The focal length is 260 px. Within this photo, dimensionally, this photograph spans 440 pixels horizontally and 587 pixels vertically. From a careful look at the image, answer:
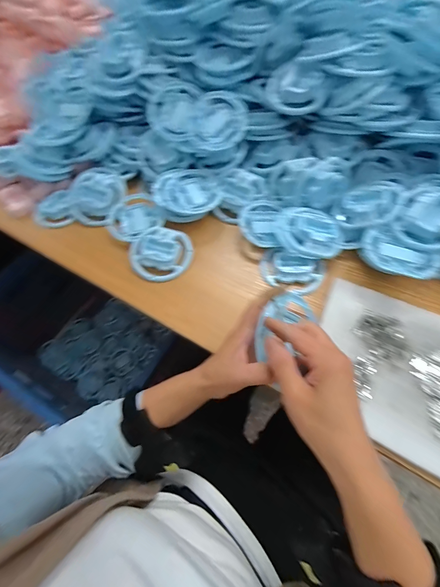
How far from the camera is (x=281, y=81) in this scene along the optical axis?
44.2 centimetres

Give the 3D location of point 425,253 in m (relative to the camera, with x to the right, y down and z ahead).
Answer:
(0.304, -0.059, 0.389)

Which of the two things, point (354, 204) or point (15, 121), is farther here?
point (15, 121)

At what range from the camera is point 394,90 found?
0.402 metres

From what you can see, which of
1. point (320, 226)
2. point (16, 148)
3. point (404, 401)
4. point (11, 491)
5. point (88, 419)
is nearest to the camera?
point (11, 491)

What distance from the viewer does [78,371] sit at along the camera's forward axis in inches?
40.77

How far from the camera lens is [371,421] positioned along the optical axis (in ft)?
1.087

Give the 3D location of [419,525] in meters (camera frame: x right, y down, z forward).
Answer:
(0.636, 0.742, 0.839)

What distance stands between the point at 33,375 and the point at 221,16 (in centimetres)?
129.6

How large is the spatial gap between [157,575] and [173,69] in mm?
676

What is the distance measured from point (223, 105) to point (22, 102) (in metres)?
0.474

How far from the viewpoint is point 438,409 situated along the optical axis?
333mm

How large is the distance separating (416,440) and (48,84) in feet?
2.861

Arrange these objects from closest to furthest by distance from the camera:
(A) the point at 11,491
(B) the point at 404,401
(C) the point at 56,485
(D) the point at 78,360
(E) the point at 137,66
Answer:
(A) the point at 11,491
(C) the point at 56,485
(B) the point at 404,401
(E) the point at 137,66
(D) the point at 78,360

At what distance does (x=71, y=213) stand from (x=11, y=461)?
430mm

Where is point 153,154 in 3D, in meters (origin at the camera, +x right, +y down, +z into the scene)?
(-0.134, -0.282, 0.531)

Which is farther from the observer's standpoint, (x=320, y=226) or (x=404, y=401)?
(x=320, y=226)

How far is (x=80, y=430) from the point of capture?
0.979 feet

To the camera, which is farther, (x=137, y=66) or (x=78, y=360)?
(x=78, y=360)

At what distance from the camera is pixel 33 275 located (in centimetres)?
94.4

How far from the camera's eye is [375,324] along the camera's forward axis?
15.15 inches

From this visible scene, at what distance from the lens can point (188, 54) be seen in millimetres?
490

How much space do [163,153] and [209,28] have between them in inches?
9.05
